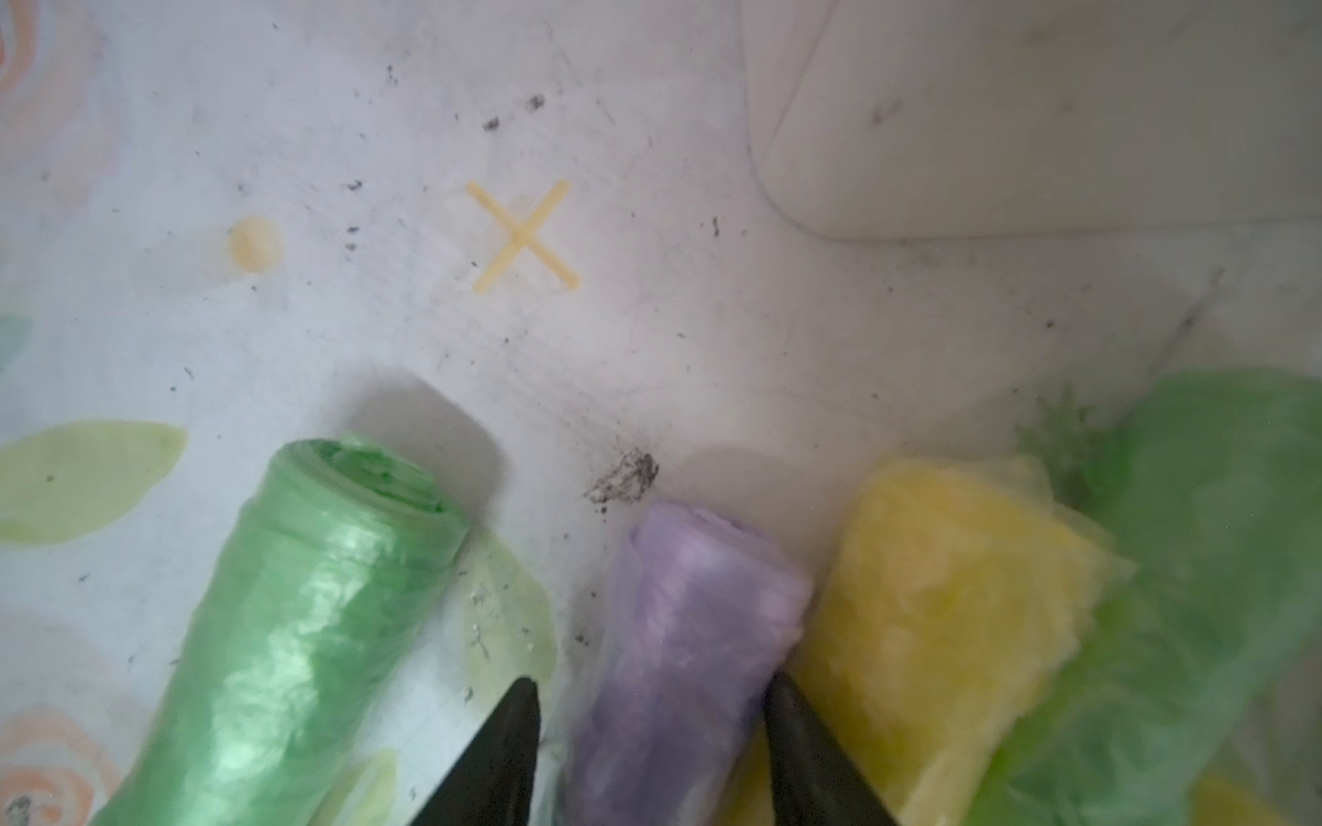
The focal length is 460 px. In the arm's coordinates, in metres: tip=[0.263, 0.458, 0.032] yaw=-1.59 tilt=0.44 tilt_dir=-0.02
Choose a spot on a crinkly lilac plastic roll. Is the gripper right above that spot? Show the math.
Crinkly lilac plastic roll: at (686, 628)
Going straight down, the gripper lands at: (652, 696)
Error right in the picture ~ 0.006 m
Error up in the picture ~ 0.019 m
Picture right, in the arm's axes = (cos(yaw), sin(yaw)) = (cos(-1.59), sin(-1.59)) = (-0.019, -1.000)
Picture up, in the arm's axes = (-sin(yaw), cos(yaw)) = (1.000, -0.019)
Move = error right * picture right + error up * picture up = 0.006 * (-0.019, -1.000) + 0.019 * (1.000, -0.019) = (0.019, -0.006) m
Target = tip + move = (0.263, 0.458) + (0.019, -0.006) = (0.282, 0.452) m
Length of the move = sqrt(0.019**2 + (-0.006)**2) = 0.01992 m
Lined up (within 0.02 m)? 0.01992 < 0.02, so yes
